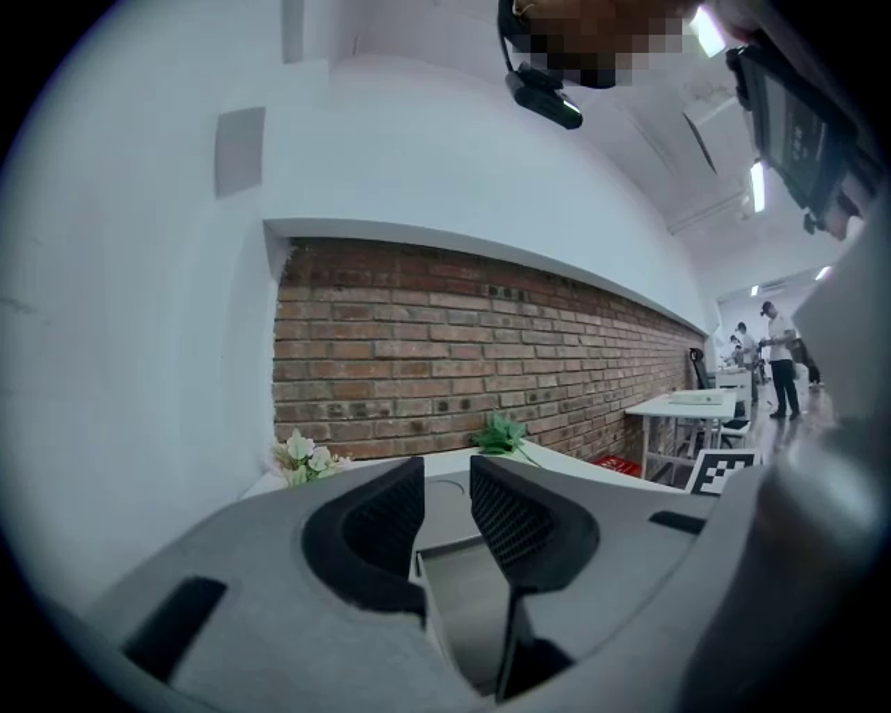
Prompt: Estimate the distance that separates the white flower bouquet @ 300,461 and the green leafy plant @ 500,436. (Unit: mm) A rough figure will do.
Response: 534

